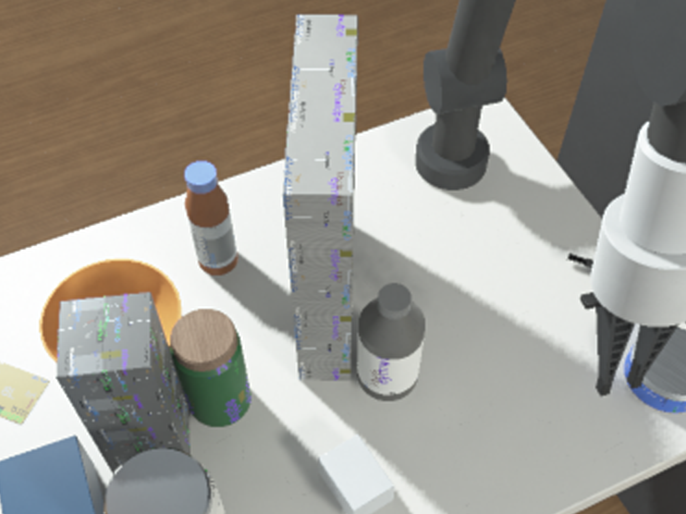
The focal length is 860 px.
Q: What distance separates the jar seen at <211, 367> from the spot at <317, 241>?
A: about 15.6 centimetres
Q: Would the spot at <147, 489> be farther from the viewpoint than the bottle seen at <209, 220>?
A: no
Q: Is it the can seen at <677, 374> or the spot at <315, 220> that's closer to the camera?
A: the spot at <315, 220>
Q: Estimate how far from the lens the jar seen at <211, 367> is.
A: about 74.3 centimetres
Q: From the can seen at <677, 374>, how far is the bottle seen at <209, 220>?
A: about 48.6 centimetres
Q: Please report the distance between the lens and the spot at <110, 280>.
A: about 90.4 centimetres
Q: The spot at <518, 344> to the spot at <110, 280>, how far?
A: about 43.3 centimetres
